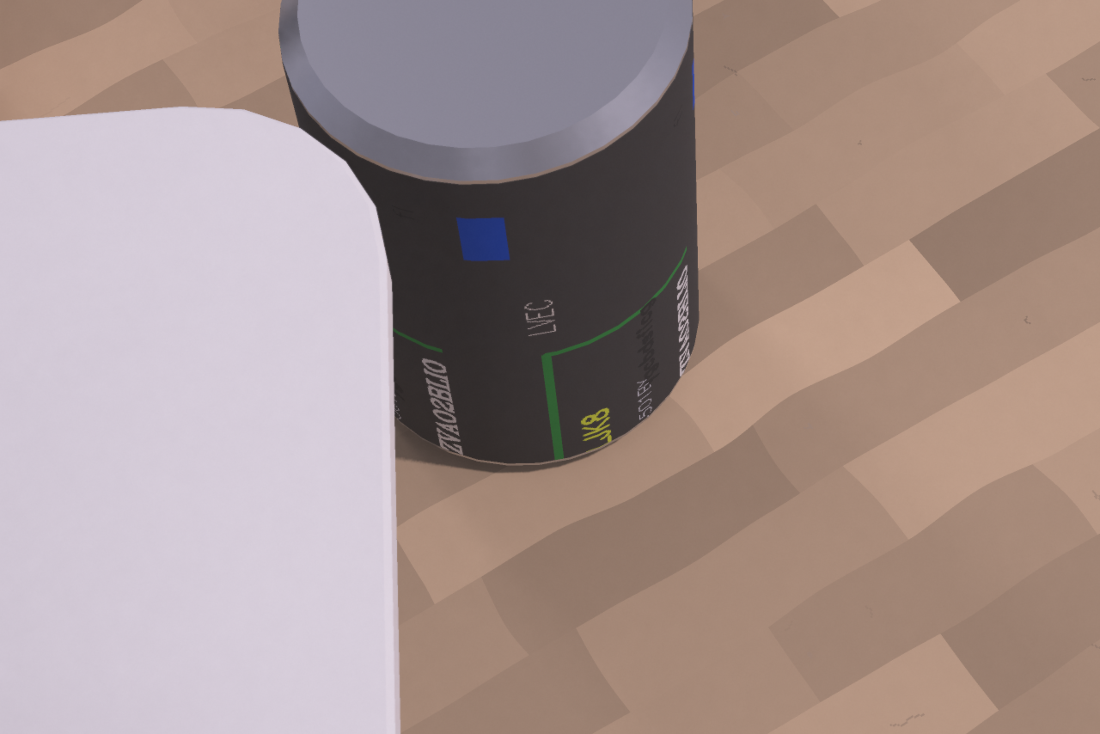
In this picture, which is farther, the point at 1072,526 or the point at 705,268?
the point at 705,268

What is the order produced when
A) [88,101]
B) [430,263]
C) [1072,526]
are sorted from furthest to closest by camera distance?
[88,101] → [1072,526] → [430,263]

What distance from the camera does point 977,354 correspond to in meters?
0.502

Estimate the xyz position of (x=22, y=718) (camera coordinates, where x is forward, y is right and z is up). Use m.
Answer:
(0.306, -0.068, -0.045)

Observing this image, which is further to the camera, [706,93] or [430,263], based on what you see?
[706,93]

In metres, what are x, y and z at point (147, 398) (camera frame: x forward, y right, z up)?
(0.330, -0.056, -0.004)

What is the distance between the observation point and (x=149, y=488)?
12.70 inches

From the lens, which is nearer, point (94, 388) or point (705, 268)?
point (94, 388)

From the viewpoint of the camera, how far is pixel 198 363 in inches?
13.08

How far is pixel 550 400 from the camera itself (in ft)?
1.538

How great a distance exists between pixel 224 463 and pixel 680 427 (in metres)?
0.188

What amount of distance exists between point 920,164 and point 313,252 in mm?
222

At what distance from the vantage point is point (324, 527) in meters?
0.318

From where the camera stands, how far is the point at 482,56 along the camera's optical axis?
0.412 meters

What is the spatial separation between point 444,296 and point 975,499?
123 millimetres

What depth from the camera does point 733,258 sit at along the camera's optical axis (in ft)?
1.700

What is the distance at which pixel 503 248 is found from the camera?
0.421 metres

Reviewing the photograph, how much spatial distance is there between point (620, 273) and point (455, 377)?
0.043 m

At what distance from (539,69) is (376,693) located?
5.58 inches

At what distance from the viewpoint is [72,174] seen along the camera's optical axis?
350 millimetres

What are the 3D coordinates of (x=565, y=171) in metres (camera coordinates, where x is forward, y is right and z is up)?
(0.406, 0.003, 0.033)

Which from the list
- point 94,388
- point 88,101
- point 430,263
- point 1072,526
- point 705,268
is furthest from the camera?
point 88,101

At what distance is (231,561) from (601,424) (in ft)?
0.577
